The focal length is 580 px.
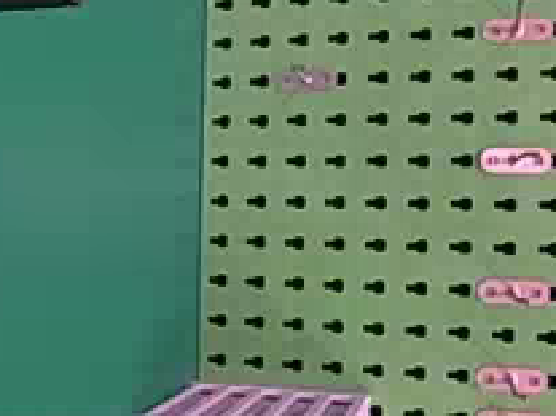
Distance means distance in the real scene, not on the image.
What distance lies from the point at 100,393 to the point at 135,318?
0.271ft

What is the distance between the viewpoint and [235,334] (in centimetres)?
73.4

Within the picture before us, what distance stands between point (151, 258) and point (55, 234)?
146mm

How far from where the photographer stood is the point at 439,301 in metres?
0.66

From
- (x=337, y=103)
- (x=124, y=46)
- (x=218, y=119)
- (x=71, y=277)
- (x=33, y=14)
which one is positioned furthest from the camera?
(x=218, y=119)

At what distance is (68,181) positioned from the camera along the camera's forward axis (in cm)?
52.9

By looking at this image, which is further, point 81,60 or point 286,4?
point 286,4

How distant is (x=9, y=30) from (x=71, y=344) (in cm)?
26.2

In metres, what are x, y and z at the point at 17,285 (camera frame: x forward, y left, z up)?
(0.476, 0.198, -0.060)

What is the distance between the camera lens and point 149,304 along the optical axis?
0.64 meters

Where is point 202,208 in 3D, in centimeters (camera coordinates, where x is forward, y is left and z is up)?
(74.9, 9.1, 0.0)

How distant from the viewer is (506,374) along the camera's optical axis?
628mm

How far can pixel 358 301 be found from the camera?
2.250 feet

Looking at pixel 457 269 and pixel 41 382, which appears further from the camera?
pixel 457 269

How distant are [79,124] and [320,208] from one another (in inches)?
11.36

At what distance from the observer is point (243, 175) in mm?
736

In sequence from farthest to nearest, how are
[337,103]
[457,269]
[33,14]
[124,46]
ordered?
[337,103] → [457,269] → [124,46] → [33,14]

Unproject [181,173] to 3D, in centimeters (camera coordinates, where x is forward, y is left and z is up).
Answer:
(70.0, 10.9, 4.1)

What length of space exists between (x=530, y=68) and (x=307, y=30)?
0.27 meters

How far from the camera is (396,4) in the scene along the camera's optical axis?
679mm

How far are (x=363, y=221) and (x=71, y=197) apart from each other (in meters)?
0.32

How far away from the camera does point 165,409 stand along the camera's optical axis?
0.64 m

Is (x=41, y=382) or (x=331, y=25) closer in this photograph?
(x=41, y=382)
